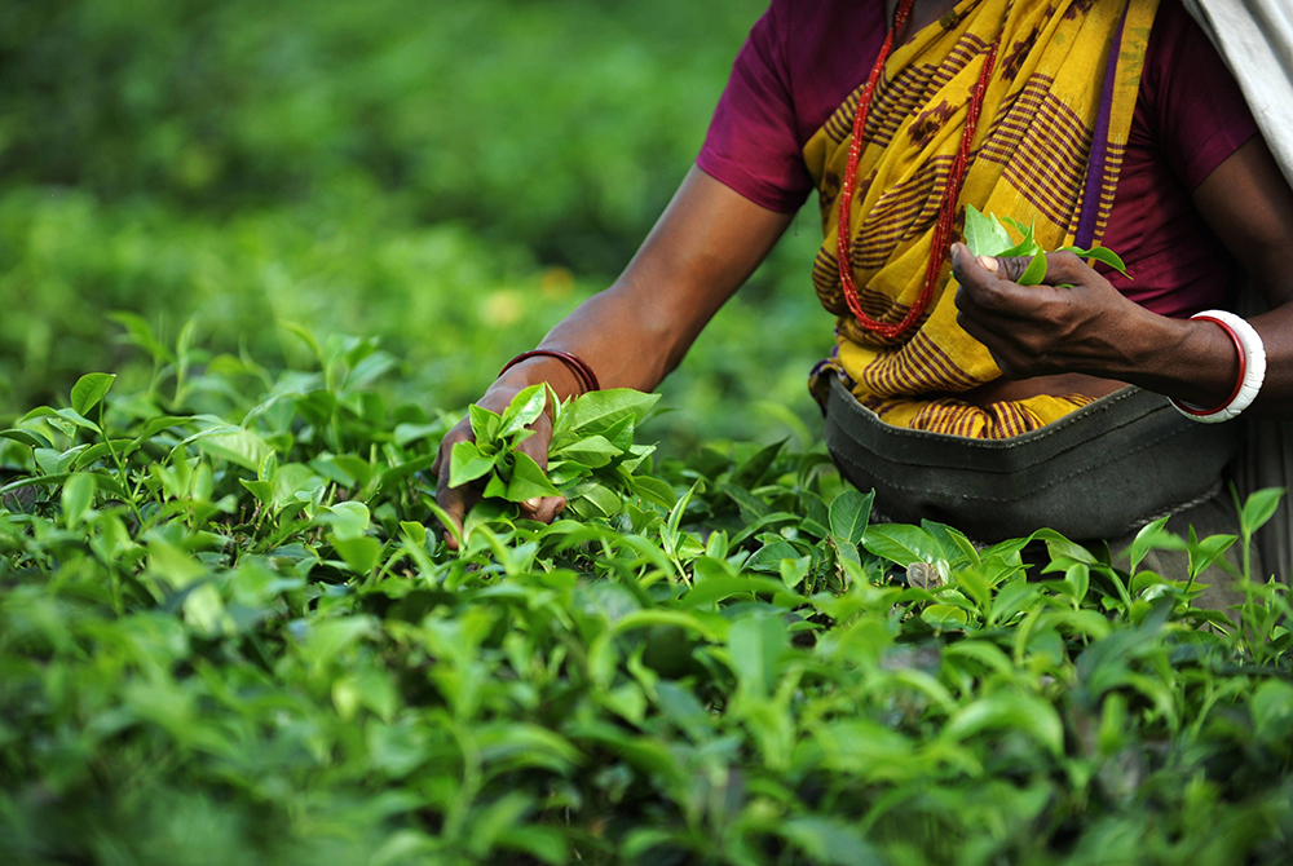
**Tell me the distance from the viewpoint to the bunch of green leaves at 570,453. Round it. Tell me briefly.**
Its depth is about 4 ft.

